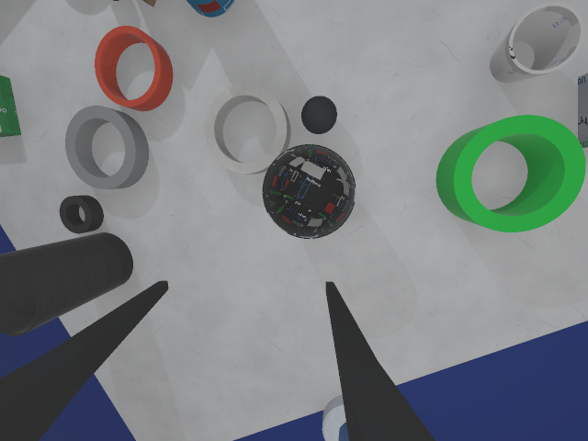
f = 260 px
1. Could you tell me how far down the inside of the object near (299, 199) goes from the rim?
0.061 m
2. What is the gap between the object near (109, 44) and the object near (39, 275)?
0.181 m
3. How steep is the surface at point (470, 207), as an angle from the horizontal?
0°
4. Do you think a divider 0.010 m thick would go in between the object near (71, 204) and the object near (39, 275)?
no
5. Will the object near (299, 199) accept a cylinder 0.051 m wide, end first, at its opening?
yes
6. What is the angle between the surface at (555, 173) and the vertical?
0°
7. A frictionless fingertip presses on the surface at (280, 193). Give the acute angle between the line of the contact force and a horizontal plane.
17°
